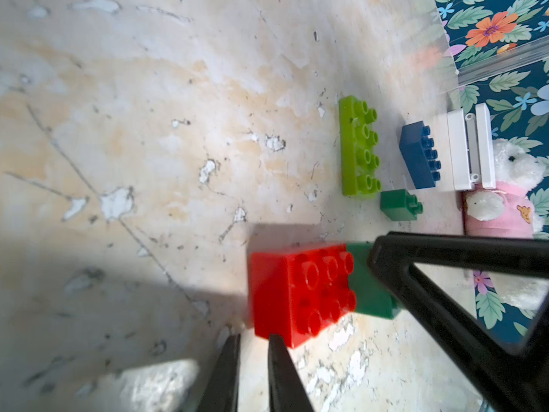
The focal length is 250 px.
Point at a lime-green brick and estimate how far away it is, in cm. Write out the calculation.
Position in the image: (359, 139)
Opposite edges: (358, 99), (362, 194)
Span in the image = sqrt((362 - 358)**2 + (194 - 99)**2) = 95 px
Real span ~ 6.1 cm
Depth = focal length * real span / span in the image = 250 * 6.1 / 95 = 16.1 cm
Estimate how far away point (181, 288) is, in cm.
8.6
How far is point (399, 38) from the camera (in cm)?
30.2
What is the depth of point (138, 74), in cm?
8.3
